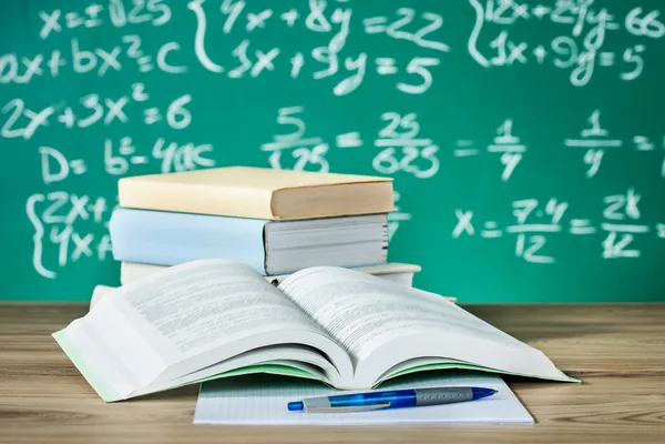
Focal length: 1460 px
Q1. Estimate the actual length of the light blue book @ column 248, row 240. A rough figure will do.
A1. about 215 millimeters

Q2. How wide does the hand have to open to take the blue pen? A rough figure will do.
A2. about 11 millimeters

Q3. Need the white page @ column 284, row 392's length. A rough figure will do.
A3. about 198 millimeters

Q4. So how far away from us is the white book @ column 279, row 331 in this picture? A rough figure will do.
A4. about 867 millimeters

